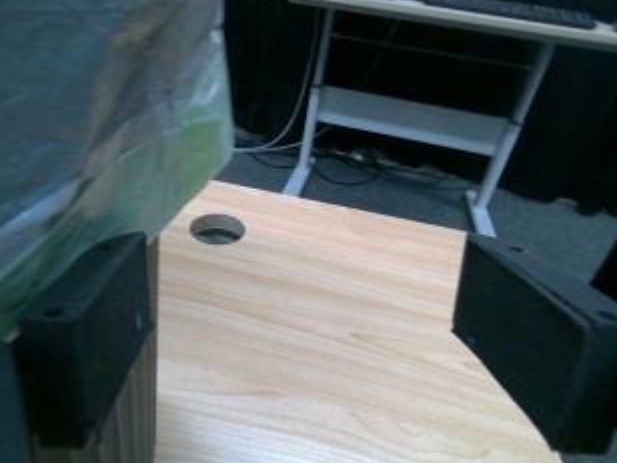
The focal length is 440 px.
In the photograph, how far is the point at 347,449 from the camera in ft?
0.783

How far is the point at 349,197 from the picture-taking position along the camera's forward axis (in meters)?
1.762

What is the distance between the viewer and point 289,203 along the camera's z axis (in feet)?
1.459

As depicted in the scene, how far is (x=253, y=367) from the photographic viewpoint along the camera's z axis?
0.894 ft

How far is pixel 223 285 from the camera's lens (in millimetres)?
330

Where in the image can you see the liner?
(11,147)

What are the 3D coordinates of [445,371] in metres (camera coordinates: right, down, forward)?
(0.089, 0.092, 0.296)

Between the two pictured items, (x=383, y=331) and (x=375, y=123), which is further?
(x=375, y=123)

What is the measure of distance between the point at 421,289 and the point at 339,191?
1.443 metres

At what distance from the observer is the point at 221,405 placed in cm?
24.7

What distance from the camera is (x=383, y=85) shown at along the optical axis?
1.802 m

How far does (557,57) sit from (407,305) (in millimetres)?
1734

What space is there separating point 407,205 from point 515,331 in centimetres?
172.8

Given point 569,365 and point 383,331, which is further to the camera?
point 383,331

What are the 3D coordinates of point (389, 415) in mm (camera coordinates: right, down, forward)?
(47, 108, 261)

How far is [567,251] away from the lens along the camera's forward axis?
1677mm

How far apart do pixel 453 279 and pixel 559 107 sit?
1715mm

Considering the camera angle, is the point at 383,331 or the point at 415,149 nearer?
the point at 383,331
